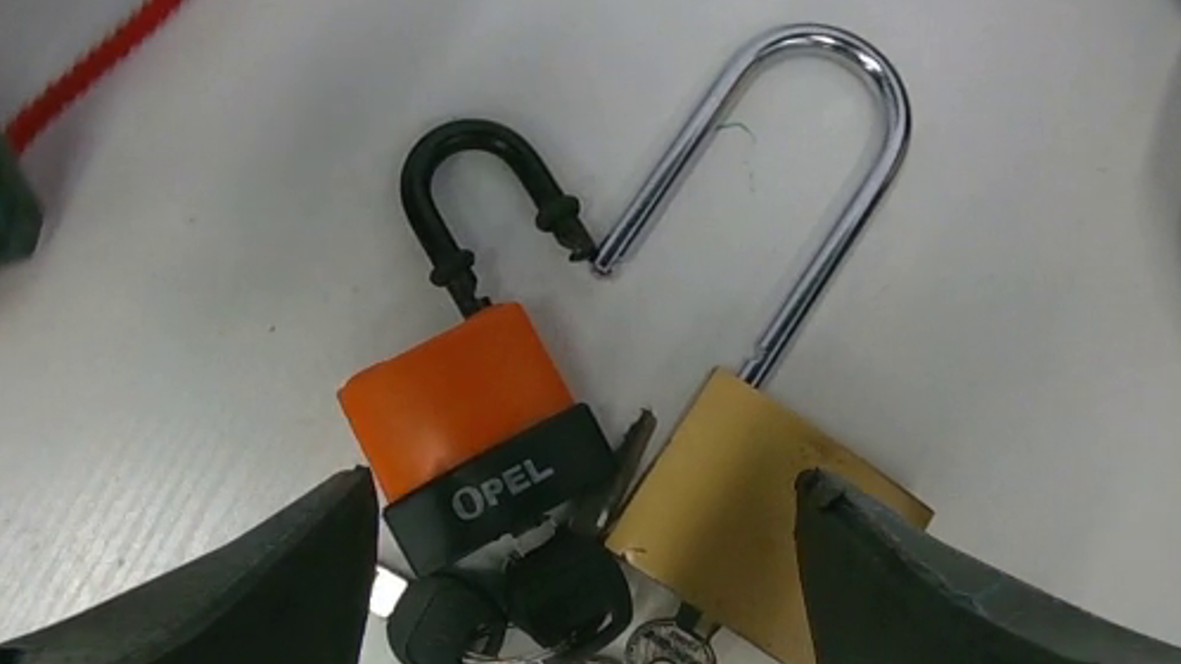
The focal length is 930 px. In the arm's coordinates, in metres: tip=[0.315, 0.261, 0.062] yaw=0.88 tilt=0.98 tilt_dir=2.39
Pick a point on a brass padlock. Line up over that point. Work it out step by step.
Brass padlock: pixel (767, 511)
Where the gripper would land: (573, 483)
Gap right in the picture ≈ 0.040 m
Gap up in the picture ≈ -0.006 m
Picture right, in the arm's axes = (cos(yaw), sin(yaw)) = (cos(0.88), sin(0.88)) = (0.637, 0.771)
Picture up, in the arm's axes = (-sin(yaw), cos(yaw)) = (-0.771, 0.637)
Move = gap right × picture right + gap up × picture up = 0.040 × (0.637, 0.771) + (-0.006) × (-0.771, 0.637) = (0.030, 0.027) m
Target = tip + move = (0.315, 0.261) + (0.030, 0.027) = (0.345, 0.288) m
Length of the move = √(0.030² + 0.027²) = 0.040 m
Lined up before the move (within 0.02 m)? 0.040 ≥ 0.02, so no
